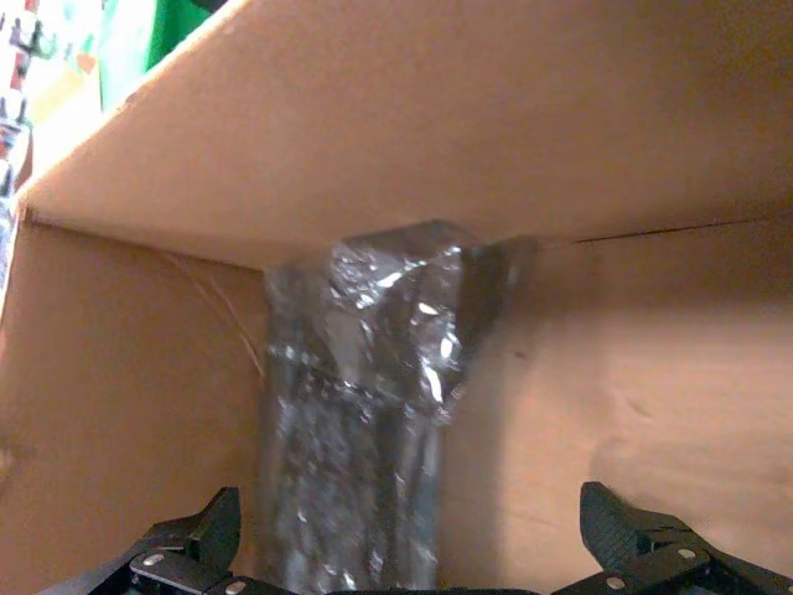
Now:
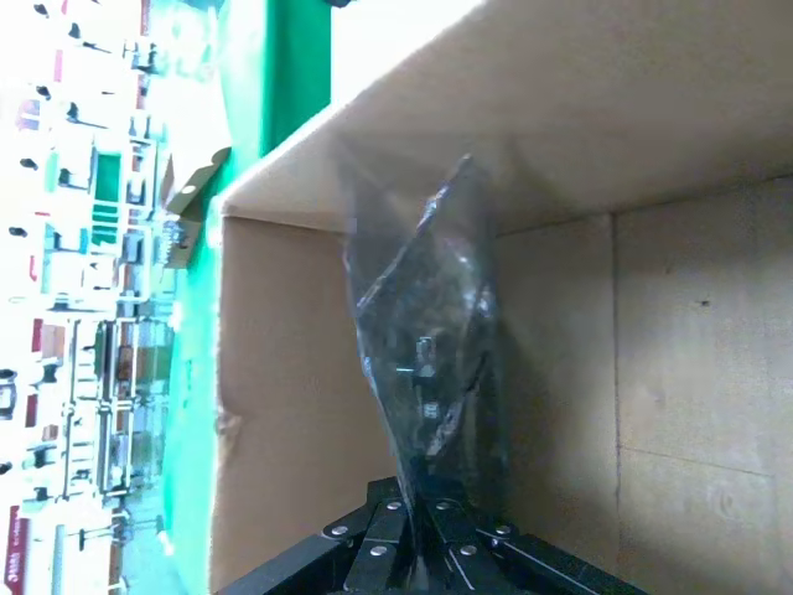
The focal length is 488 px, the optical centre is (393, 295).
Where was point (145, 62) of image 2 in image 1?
[27, 41]
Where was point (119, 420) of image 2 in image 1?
out of view
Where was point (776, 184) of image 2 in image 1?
[579, 247]
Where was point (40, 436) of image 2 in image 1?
out of view
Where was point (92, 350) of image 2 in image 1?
out of view
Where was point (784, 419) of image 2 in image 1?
[573, 470]
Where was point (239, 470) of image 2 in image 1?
[1, 520]
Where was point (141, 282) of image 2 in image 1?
out of view
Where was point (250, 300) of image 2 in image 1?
[45, 318]
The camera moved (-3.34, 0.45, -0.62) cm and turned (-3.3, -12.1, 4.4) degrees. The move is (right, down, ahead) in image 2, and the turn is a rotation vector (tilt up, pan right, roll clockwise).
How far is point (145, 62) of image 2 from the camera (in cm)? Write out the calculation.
Same point in image 1: (27, 41)
Lens distortion: small
Without the rotation = (27, 41) rotated by (3.3, 12.1, -4.4) degrees = (144, 62)
Parallax in x = 144 - 145 = -1 px, too small to triangulate
Depth by eye ~ 634.7 cm
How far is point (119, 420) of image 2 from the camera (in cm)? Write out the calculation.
Same point in image 1: out of view, so can't triangulate
Depth by eye ~ 588.8 cm
